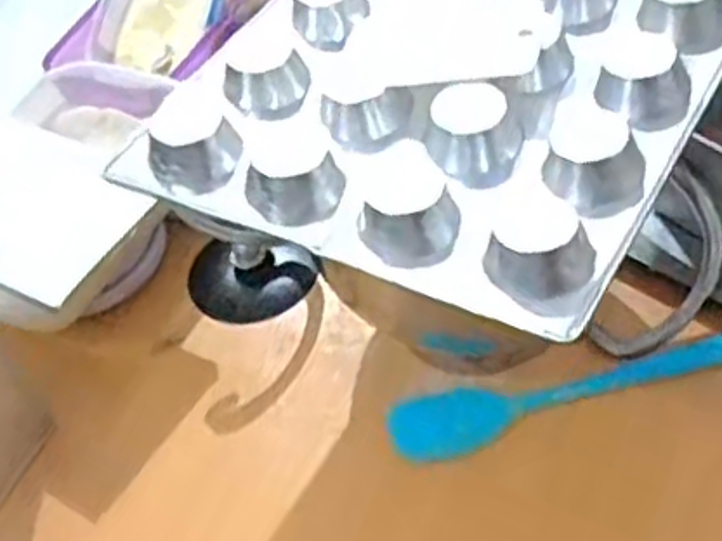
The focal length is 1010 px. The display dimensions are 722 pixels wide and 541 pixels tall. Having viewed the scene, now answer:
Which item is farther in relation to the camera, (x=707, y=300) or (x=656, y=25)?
(x=707, y=300)

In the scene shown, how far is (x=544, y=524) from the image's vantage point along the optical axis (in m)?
0.665

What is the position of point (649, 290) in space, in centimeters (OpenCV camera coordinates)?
(21.4, 1.5, 73.3)

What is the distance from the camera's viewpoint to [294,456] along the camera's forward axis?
0.701 metres

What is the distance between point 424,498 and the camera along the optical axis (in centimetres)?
68.2

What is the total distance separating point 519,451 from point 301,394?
162 millimetres

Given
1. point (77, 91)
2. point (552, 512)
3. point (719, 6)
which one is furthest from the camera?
point (77, 91)

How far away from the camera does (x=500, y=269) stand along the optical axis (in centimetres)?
48.1

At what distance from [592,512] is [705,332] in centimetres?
15.6

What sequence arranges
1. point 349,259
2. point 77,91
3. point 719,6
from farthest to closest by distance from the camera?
1. point 77,91
2. point 719,6
3. point 349,259

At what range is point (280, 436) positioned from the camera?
71.6 cm

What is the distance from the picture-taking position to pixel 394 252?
20.42 inches

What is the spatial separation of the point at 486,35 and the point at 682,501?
0.327m

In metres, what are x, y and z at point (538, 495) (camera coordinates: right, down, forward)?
(0.119, 0.150, 0.674)

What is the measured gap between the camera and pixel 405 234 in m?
0.515

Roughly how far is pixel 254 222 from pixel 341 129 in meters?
0.083

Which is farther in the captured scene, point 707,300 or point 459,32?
point 707,300

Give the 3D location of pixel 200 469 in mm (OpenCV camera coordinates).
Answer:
(-110, 137, 717)

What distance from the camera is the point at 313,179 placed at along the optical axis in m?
0.552

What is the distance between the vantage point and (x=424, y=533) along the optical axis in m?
0.672

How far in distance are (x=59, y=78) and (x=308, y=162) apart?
0.355 meters

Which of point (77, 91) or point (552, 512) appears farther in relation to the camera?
point (77, 91)

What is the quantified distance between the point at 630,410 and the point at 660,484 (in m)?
0.053
